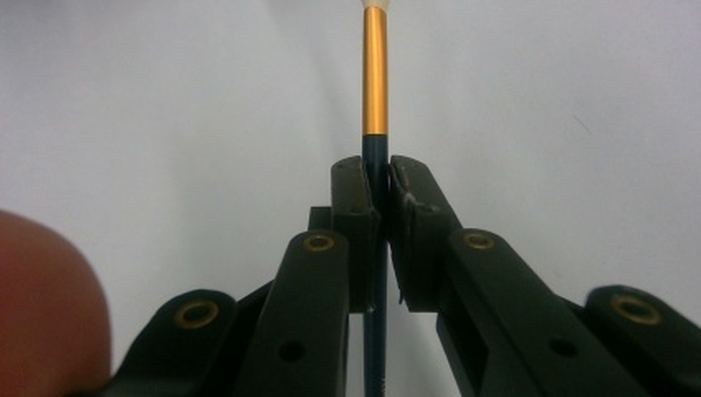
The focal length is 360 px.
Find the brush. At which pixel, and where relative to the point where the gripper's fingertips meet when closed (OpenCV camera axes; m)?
(376, 83), offset (-0.001, -0.040, -0.007)

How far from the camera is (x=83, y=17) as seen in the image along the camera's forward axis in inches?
7.97

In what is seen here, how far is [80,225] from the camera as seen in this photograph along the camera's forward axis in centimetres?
16.7

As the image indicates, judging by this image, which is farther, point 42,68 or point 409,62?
point 42,68

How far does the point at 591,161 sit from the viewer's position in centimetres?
15.1

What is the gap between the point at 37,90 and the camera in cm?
19.1

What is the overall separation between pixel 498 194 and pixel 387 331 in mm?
73

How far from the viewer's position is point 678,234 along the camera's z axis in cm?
14.0

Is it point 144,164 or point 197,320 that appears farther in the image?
point 144,164

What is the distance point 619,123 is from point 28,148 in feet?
0.92

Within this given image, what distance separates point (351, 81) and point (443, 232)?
116 mm

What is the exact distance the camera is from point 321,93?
17.3 centimetres

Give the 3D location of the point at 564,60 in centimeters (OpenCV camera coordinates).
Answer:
(10.0, -6.4, 16.6)

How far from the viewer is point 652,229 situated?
141 millimetres

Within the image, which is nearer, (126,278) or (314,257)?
(314,257)

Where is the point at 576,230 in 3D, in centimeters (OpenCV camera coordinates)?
(9.1, 1.3, 14.4)

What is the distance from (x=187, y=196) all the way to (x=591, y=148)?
180 mm

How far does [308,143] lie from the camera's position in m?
0.17
